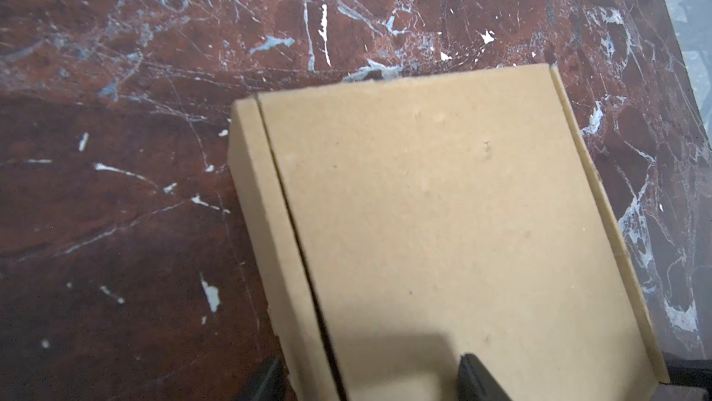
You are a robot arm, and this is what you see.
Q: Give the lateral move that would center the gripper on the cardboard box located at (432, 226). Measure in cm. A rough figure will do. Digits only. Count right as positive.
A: 2
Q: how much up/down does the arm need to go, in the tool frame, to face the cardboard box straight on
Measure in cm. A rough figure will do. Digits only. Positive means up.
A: 3
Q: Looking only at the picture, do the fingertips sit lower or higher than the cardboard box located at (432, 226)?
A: lower
